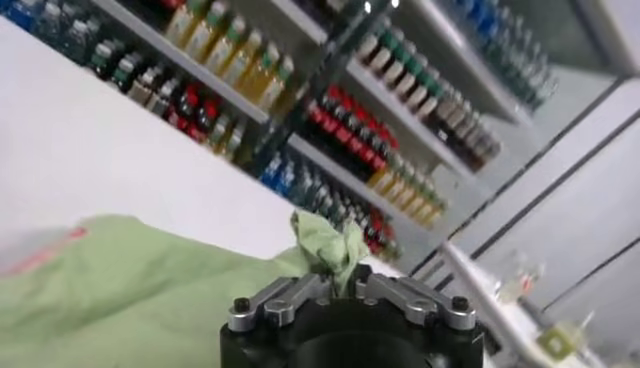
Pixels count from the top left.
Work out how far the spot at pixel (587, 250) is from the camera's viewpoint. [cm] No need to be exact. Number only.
297
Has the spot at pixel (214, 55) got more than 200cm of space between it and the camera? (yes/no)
No
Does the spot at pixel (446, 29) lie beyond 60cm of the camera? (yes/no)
Yes
